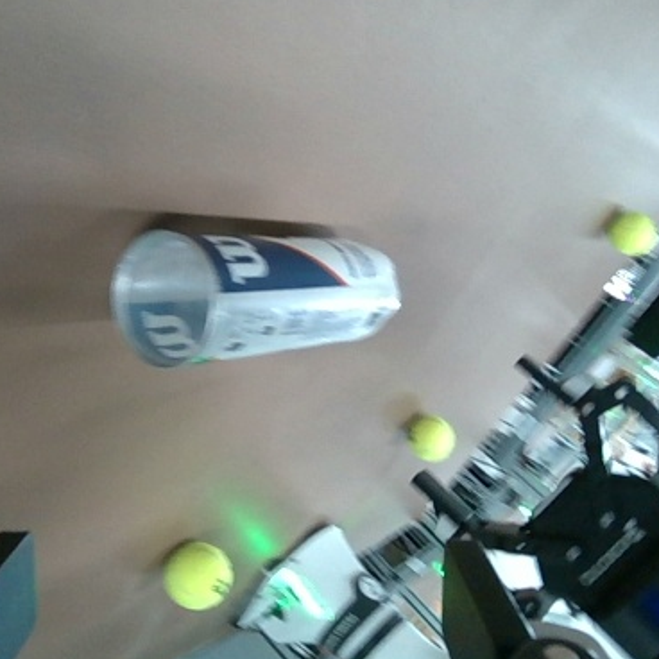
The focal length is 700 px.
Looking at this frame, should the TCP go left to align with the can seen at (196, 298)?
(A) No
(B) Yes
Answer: (B)
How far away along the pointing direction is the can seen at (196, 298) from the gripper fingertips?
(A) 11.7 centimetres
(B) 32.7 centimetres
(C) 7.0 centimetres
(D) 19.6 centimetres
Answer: (D)
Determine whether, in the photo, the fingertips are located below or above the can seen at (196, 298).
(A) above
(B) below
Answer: (B)
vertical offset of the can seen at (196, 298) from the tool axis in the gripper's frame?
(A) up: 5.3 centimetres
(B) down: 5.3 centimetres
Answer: (A)
